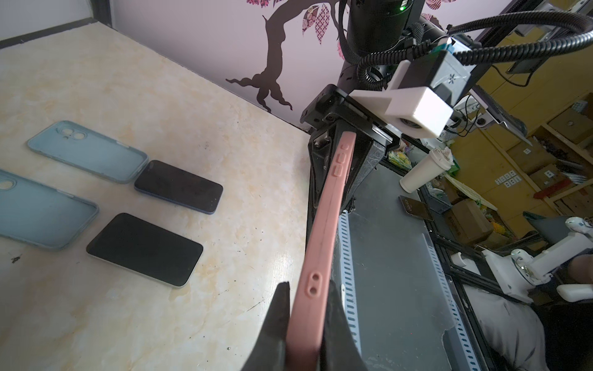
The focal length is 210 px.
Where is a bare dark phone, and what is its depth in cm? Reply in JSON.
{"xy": [165, 182], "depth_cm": 40.4}
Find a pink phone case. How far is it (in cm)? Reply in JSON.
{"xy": [307, 317], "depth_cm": 6.3}
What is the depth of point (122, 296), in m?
0.289
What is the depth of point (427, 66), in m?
0.137
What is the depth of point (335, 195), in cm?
10.5
